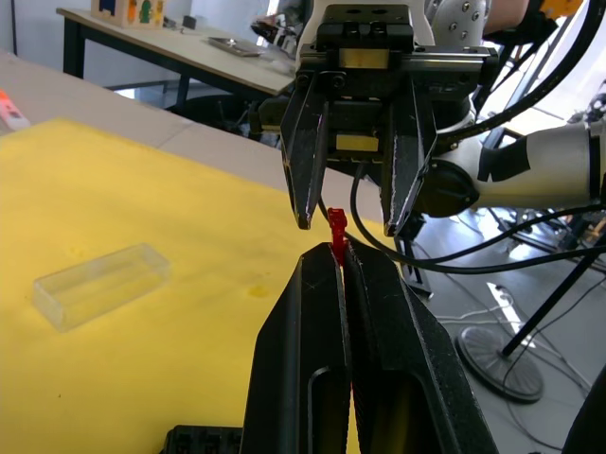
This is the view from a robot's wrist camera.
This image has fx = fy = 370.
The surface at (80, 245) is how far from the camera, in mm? 342 millimeters.
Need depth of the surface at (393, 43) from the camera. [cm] 14.3 centimeters.
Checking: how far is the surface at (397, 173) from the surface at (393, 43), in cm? 6.0 centimeters.
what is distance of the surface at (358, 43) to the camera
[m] 0.145 meters.
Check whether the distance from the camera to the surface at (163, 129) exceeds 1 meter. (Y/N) N.
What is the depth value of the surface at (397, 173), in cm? 11.8 centimeters.
